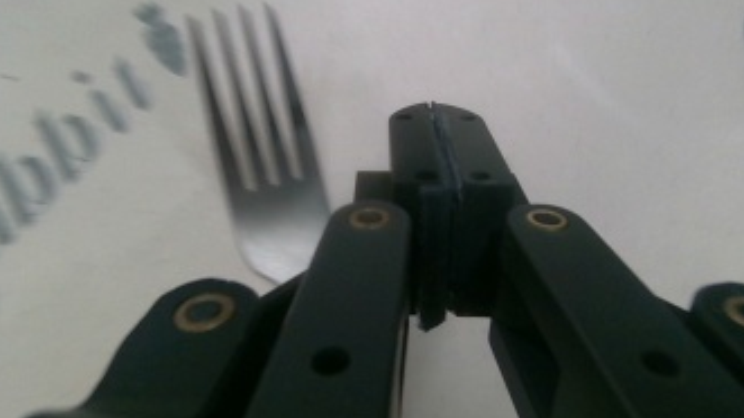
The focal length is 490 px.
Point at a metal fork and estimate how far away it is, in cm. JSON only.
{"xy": [277, 198], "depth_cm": 12.2}
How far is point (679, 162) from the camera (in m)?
0.148
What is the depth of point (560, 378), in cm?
6.4
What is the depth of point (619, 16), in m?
0.151
